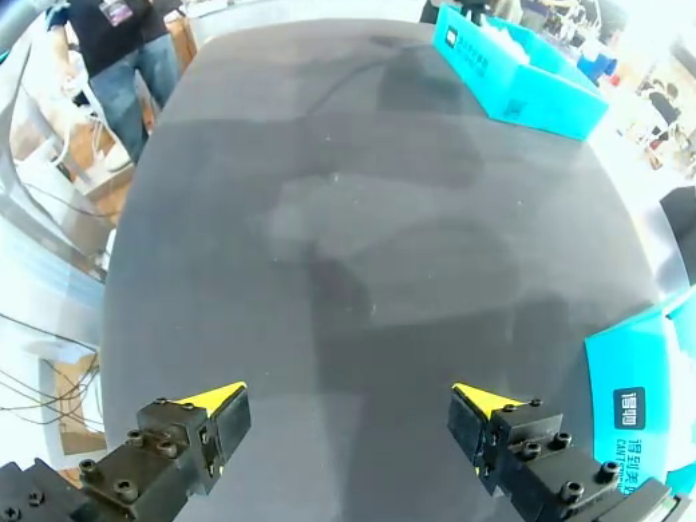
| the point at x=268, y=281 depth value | 295 mm. |
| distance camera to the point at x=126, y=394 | 231 mm. |
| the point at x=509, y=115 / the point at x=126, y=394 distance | 743 mm. |
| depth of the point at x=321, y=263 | 306 mm. |
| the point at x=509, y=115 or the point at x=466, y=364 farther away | The point at x=509, y=115. |
